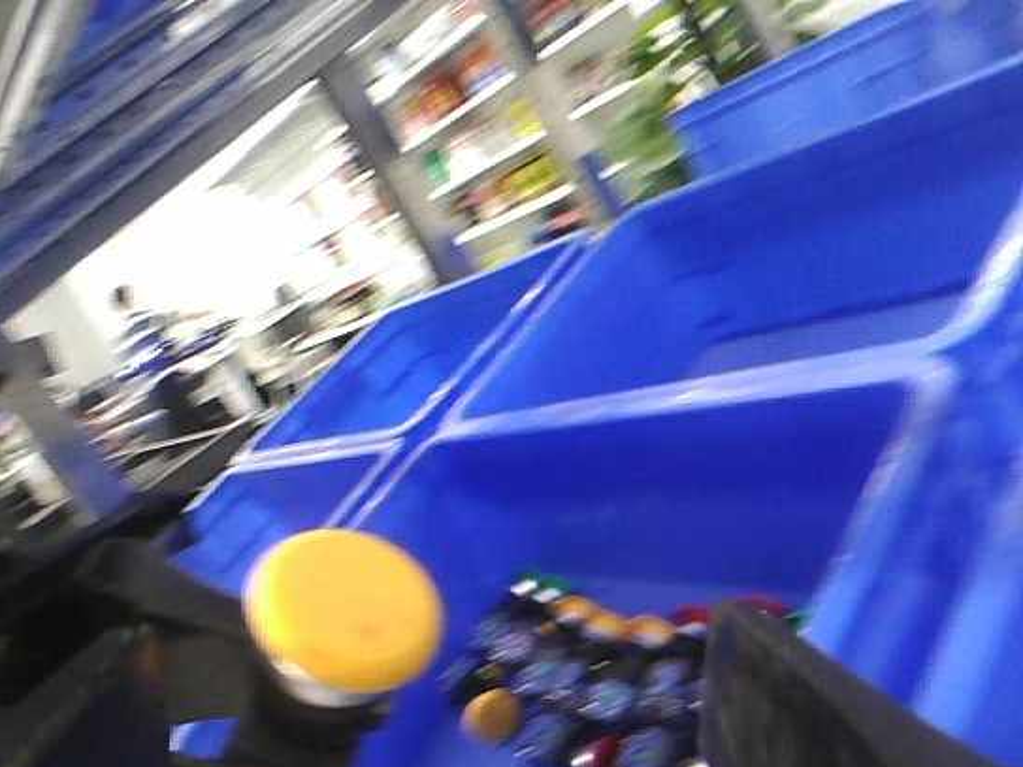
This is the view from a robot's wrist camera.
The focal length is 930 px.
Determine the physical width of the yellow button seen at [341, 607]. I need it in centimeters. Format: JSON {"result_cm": 3.8}
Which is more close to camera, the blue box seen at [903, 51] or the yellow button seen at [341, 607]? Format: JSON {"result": "yellow button"}
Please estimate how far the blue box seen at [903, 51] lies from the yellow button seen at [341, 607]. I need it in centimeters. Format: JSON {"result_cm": 145.9}
